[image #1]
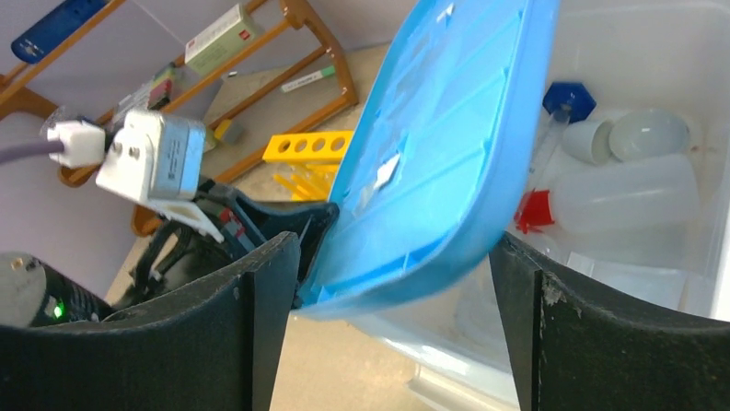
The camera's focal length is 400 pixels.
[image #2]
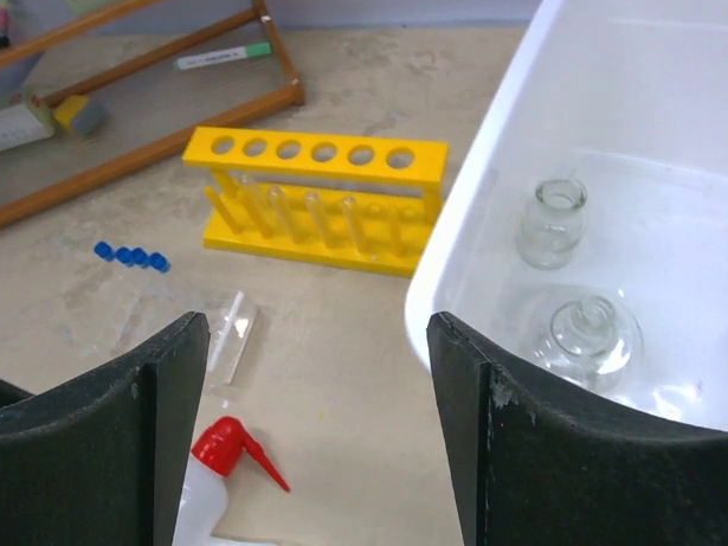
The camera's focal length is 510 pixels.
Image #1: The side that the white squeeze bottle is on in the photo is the right.
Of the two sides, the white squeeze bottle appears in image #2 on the left.
